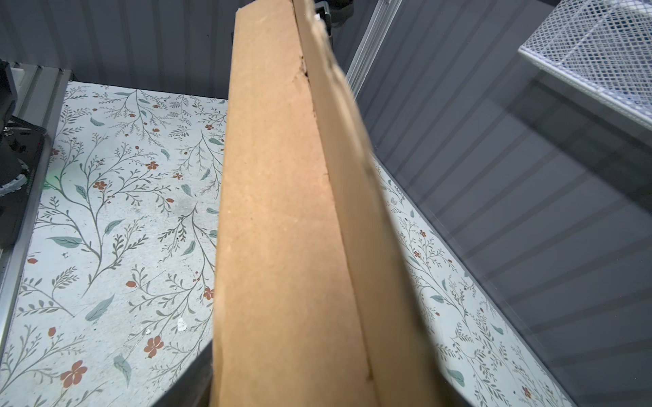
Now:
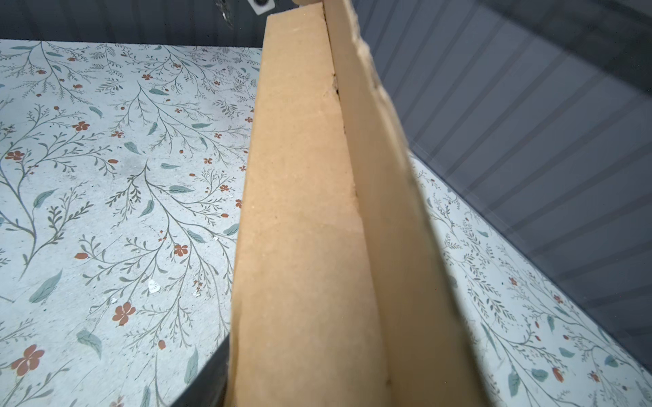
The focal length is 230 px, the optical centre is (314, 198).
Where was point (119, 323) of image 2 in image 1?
[148, 355]
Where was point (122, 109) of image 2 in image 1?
[185, 154]
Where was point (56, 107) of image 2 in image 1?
[137, 146]
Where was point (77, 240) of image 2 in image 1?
[130, 269]
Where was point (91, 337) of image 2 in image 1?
[124, 364]
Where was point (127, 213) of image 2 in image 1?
[173, 250]
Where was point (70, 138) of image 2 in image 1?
[142, 175]
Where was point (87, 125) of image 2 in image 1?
[156, 165]
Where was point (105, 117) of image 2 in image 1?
[171, 159]
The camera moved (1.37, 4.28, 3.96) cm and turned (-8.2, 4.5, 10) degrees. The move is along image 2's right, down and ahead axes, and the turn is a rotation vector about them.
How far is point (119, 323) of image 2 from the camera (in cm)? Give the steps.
Match in image 1: (148, 355)
Lens distortion: small, but non-square pixels can throw off triangulation
Estimated depth: about 21.8 cm
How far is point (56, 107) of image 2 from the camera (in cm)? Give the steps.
Match in image 1: (137, 146)
Lens distortion: small
Without the rotation = (137, 146) rotated by (8.2, -4.5, -10) degrees = (89, 142)
Shift in y = 142 - 107 = 35 px
Pixels from centre = 142 - 198 = -56 px
Depth = (focal length * move down - pixels from centre * move ahead) / shift = (230 * 4.28 - (-56) * 3.96) / 35 = (984.4 - (-221.76)) / 35 = 1206.16 / 35 = 34.5 cm
